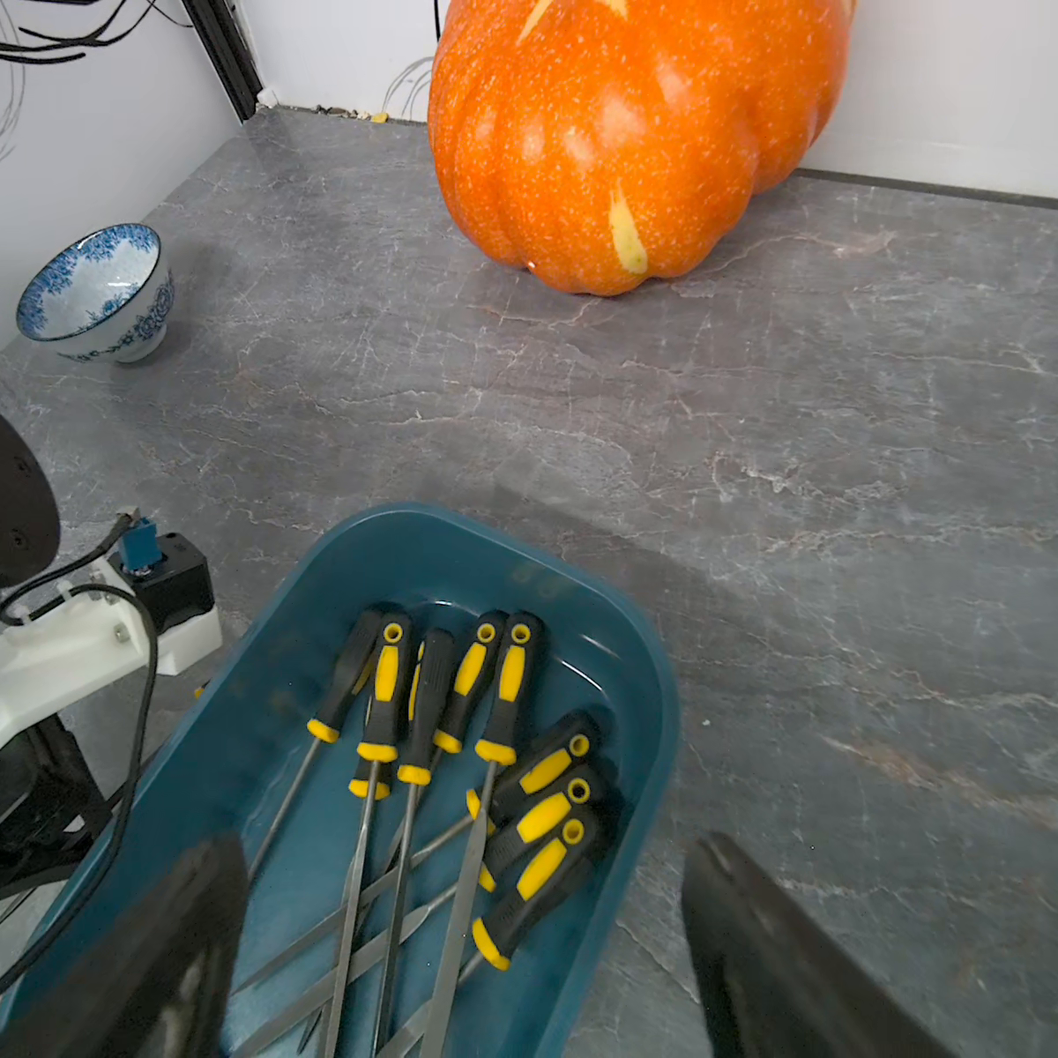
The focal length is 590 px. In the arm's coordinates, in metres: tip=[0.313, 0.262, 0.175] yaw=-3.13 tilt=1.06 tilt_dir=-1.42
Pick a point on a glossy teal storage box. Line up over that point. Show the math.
Glossy teal storage box: pixel (412, 556)
Going straight down, the gripper lands at: (568, 911)
Offset right in the image ≈ -0.059 m
Offset up in the image ≈ 0.135 m
Image right, in the arm's axes = (cos(yaw), sin(yaw)) = (cos(-3.13), sin(-3.13)) = (-1.000, -0.012)
Image up, in the arm's axes = (-sin(yaw), cos(yaw)) = (0.012, -1.000)
Move = offset right × image right + offset up × image up = -0.059 × (-1.000, -0.012) + 0.135 × (0.012, -1.000) = (0.061, -0.134) m
New position = tip + move = (0.313, 0.262) + (0.061, -0.134) = (0.374, 0.128) m
Length of the move = √(0.061² + (-0.134)²) = 0.147 m
Lined up before the move (within 0.02 m)? 0.147 ≥ 0.02, so no
